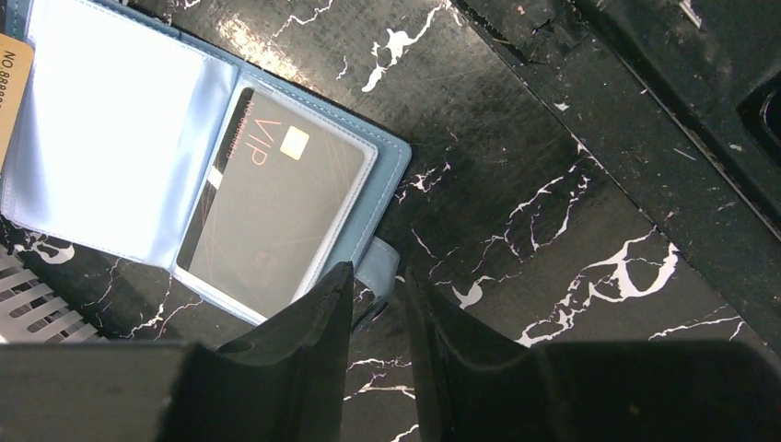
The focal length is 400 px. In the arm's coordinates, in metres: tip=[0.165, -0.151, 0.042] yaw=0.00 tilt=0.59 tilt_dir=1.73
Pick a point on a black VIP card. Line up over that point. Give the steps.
Black VIP card: pixel (285, 169)
Spot straight below the gripper: (383, 249)
Gap right in the picture ≈ -0.039 m
Gap up in the picture ≈ 0.035 m
Picture right, in the arm's axes = (cos(yaw), sin(yaw)) = (cos(0.00), sin(0.00)) = (1.000, 0.000)
Picture up, in the arm's axes = (-sin(yaw), cos(yaw)) = (0.000, 1.000)
Move = gap right · picture right + gap up · picture up = -0.039 · (1.000, 0.000) + 0.035 · (0.000, 1.000) = (-0.039, 0.035) m
Target = tip + move = (0.165, -0.151) + (-0.039, 0.035) = (0.126, -0.116) m
Distance to move = √((-0.039)² + 0.035²) = 0.052 m
Lined up before moving (within 0.02 m)? 0.052 ≥ 0.02, so no
